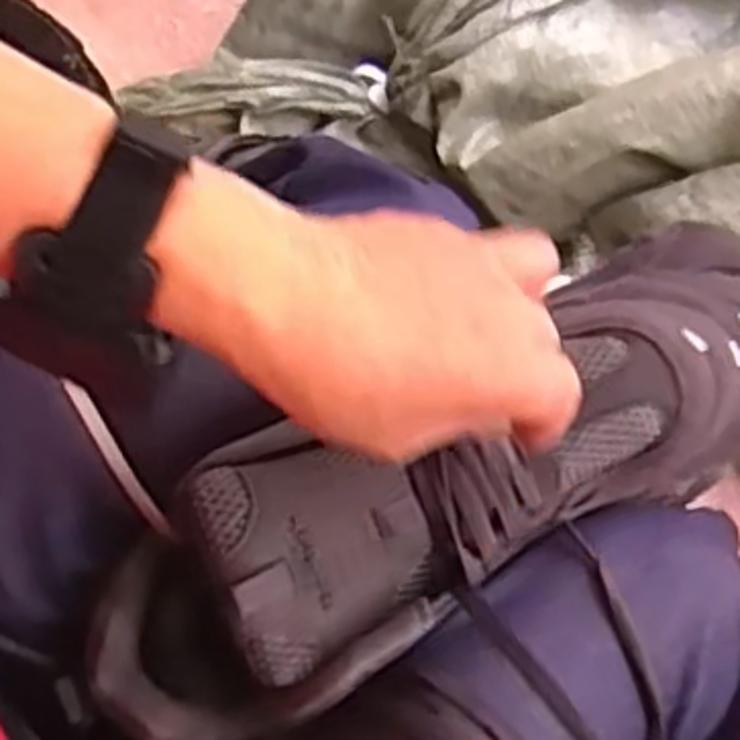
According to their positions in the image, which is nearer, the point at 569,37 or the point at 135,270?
the point at 135,270

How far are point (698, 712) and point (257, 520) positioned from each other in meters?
0.180

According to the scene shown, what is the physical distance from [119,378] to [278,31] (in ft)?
1.929

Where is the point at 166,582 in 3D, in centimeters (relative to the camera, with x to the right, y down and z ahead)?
(-7.7, 8.0, 46.5)

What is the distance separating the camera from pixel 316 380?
326mm

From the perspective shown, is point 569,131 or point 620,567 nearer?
point 620,567

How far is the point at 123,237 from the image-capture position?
0.299 m

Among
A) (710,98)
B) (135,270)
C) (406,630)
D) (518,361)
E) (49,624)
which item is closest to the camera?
(135,270)

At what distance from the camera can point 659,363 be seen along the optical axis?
0.453 m

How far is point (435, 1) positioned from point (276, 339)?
599 mm

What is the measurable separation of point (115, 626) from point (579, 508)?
0.583 feet

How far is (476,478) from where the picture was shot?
0.432m

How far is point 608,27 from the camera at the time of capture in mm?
857

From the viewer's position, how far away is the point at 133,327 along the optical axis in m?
0.353

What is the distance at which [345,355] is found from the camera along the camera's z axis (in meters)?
0.324

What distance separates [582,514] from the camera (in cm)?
47.0

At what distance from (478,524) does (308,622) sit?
0.069 metres

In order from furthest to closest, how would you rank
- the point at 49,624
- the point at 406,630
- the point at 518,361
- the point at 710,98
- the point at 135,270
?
the point at 710,98, the point at 49,624, the point at 406,630, the point at 518,361, the point at 135,270

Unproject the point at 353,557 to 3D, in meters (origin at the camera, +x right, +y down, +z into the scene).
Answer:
(-0.006, 0.063, 0.420)

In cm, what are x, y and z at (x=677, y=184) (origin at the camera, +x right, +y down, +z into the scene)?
(20.8, -12.6, 83.1)

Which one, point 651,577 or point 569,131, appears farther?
point 569,131

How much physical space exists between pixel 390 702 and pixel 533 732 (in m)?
0.049

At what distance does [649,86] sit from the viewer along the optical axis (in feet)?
2.653
